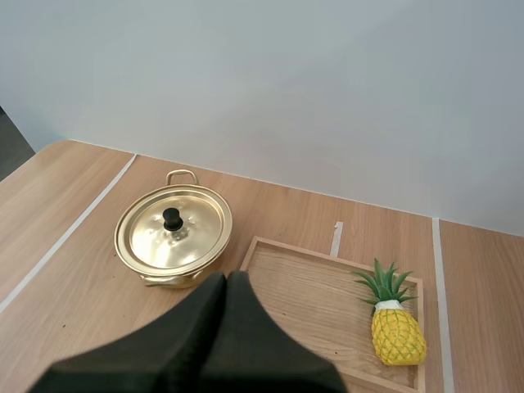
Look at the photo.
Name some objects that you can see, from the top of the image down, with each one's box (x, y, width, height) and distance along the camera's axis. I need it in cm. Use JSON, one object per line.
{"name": "gold metal pot", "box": [115, 169, 118, 119], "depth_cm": 44.7}
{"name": "wooden tray", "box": [241, 237, 184, 156], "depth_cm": 45.8}
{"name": "yellow toy pineapple", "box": [355, 259, 72, 107], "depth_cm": 36.3}

